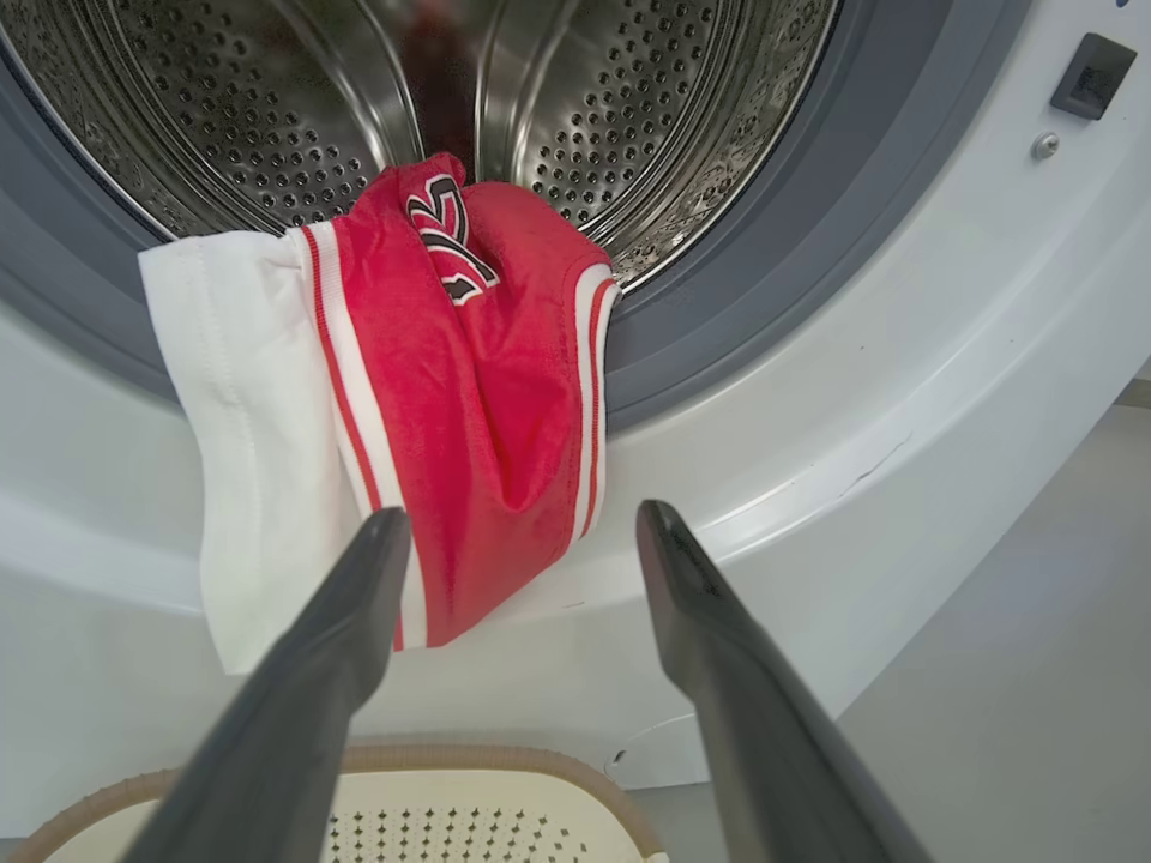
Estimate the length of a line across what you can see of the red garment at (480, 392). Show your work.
Actual size ≈ 8.1 cm
Edges: (338, 418), (602, 370)
Apparent size = √((602 − 338)² + (418 − 370)²) = 268 px
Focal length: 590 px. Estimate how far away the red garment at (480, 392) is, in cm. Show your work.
Distance = focal length × actual size / apparent size = 590 × 8.1 / 268 = 17.8 cm
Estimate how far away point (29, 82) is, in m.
0.19
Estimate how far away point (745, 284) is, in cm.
21.1
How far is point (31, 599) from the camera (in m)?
0.20
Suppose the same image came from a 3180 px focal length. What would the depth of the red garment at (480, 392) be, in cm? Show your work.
Distance = focal length × actual size / apparent size = 3180 × 8.1 / 268 = 96.1 cm
